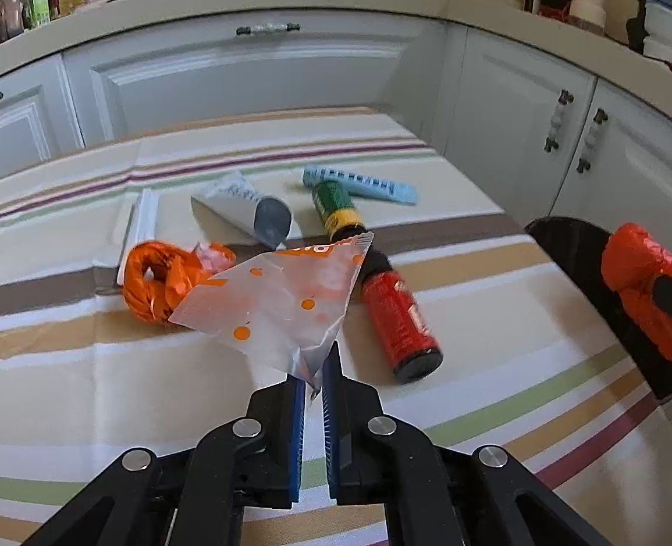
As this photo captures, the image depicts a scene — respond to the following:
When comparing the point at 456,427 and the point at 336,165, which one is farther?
the point at 336,165

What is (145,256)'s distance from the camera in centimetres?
15.0

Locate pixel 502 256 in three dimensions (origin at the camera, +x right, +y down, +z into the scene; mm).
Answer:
(114, -11, 225)

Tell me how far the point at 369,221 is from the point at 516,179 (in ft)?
1.762

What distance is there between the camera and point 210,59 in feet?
1.789

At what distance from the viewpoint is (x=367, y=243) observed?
138 mm

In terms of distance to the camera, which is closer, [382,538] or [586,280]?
[382,538]

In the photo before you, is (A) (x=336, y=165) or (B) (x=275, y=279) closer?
(B) (x=275, y=279)

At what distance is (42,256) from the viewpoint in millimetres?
197

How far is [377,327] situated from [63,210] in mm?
275

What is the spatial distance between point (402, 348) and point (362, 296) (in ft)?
0.156

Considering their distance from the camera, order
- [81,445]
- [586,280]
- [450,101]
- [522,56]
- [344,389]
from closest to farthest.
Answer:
[344,389] → [81,445] → [586,280] → [522,56] → [450,101]

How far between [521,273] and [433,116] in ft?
2.397

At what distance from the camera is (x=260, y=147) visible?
320 mm

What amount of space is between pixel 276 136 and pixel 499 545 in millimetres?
361

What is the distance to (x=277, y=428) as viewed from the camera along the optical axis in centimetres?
8.0

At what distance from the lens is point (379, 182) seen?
0.864 feet

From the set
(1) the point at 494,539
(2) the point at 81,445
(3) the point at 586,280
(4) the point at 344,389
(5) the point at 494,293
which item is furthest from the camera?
(3) the point at 586,280

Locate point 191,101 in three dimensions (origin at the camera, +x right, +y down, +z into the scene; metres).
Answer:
(-0.273, -0.331, 0.588)

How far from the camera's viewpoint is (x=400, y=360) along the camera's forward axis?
0.147 metres

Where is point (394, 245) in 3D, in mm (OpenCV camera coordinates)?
(37, -18, 225)

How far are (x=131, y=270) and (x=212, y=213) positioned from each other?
0.102 meters

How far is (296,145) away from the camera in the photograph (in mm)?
328
